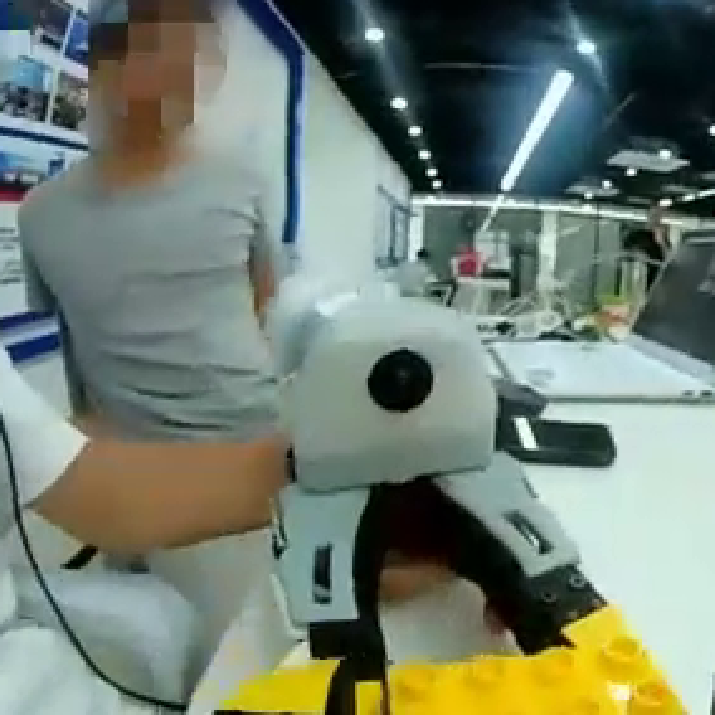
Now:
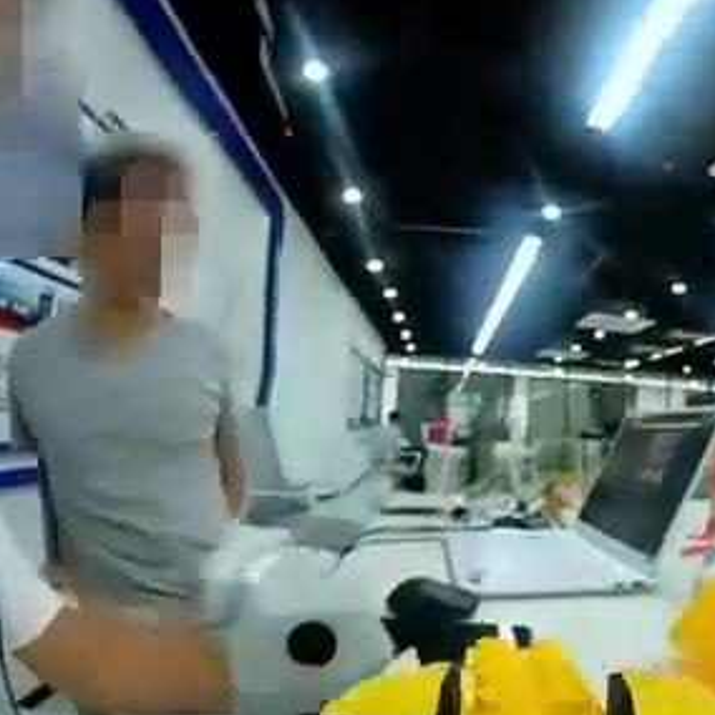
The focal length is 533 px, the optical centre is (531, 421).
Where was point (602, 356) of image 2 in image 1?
[634, 193]
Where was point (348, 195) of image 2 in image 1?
[370, 35]
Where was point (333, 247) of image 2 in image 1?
[354, 88]
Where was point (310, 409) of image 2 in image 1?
[337, 249]
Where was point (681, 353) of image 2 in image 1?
[714, 196]
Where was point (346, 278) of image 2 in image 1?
[368, 118]
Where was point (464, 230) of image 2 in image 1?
[492, 66]
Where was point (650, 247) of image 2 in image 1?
[687, 88]
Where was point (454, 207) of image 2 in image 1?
[481, 44]
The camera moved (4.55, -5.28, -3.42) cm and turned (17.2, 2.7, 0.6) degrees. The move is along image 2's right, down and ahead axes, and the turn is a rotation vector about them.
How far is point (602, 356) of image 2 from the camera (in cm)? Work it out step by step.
Match in image 1: (634, 193)
Lens distortion: too large to triangulate
Depth by eye ≈ 590.9 cm
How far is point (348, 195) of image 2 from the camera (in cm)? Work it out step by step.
Match in image 1: (370, 35)
Lens distortion: too large to triangulate
Depth by eye ≈ 340.8 cm
